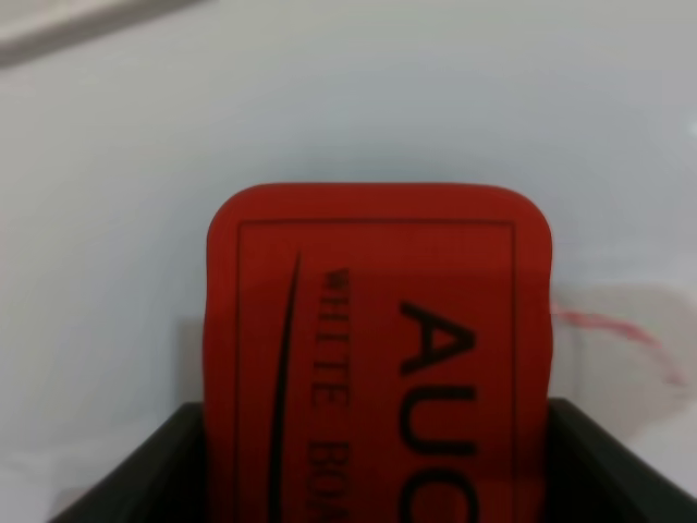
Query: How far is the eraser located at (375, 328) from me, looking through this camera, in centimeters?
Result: Approx. 10.0 centimeters.
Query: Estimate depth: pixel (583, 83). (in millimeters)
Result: Approx. 131 millimeters.
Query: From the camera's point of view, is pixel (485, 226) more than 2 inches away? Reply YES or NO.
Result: YES.
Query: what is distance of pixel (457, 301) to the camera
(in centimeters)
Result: Approx. 9.9 centimeters.
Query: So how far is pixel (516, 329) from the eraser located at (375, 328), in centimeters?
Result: Approx. 2.1 centimeters.
